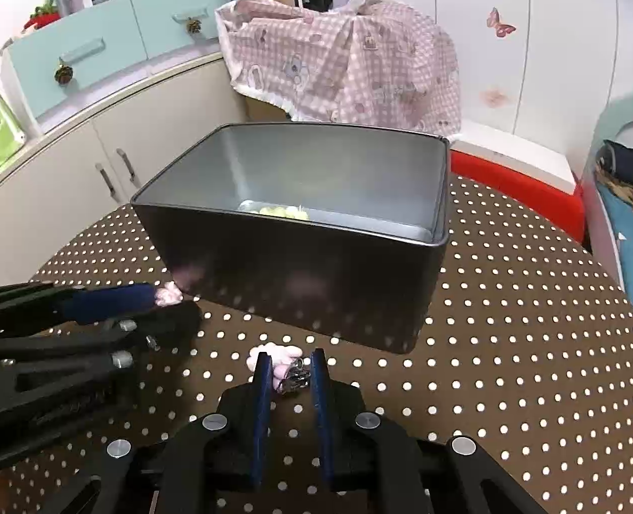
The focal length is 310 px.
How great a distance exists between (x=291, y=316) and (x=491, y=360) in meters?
0.10

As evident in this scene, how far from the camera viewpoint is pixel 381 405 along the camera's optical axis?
0.397ft

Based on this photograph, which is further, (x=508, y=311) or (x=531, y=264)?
(x=531, y=264)

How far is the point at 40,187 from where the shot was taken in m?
0.49

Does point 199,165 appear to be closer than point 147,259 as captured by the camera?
Yes

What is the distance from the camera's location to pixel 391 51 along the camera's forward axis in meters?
0.69

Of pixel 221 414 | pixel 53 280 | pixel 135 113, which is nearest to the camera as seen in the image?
pixel 221 414

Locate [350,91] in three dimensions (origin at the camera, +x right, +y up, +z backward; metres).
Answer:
(0.085, 0.387, -0.648)

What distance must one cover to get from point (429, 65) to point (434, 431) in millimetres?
1090

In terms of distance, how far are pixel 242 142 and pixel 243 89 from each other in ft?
2.55

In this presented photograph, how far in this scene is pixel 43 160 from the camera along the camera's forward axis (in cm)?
47.6

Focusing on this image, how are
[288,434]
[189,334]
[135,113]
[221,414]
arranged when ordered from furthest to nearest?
[135,113] > [189,334] > [288,434] > [221,414]

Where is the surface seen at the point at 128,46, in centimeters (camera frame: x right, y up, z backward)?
(-50.2, 62.2, -60.8)

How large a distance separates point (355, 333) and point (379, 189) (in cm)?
9.4

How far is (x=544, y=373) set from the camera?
11.9 centimetres

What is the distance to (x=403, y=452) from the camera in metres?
0.06

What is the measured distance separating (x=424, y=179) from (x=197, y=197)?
13.6 cm

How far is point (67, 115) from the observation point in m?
0.55

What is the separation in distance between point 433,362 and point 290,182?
14.5 cm

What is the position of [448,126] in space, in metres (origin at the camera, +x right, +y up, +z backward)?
(0.507, 0.501, -1.032)

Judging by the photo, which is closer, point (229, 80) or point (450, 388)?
point (450, 388)

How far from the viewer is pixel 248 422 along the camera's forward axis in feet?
0.24

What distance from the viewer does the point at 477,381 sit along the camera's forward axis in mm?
123
